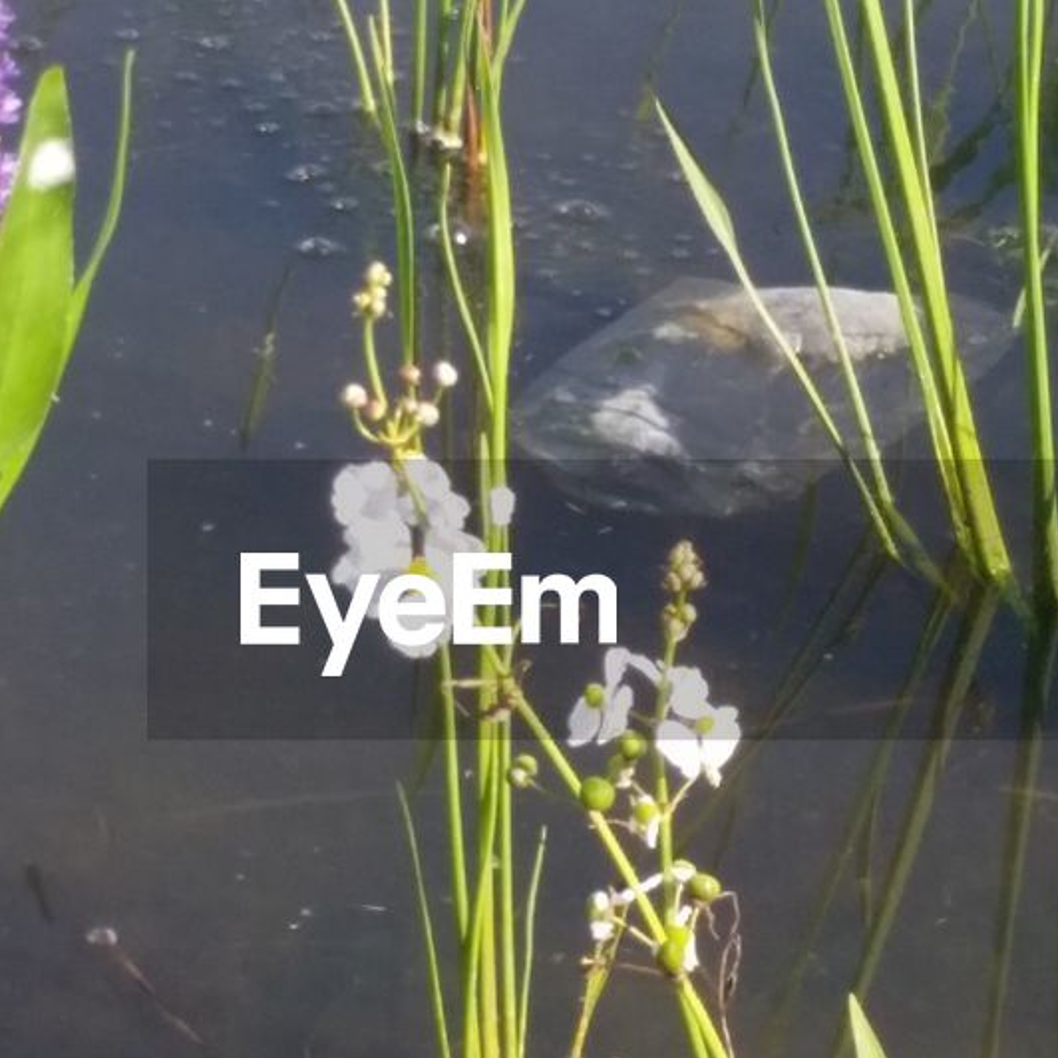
- Whats the length of the submerged rock at <724, 392>
Roughly is fine. Write numbers in words.
- twenty-two centimetres
- depth from camera for the submerged rock at <724, 392>
Roughly is fine. Write numbers in words.
- one hundred ninety centimetres
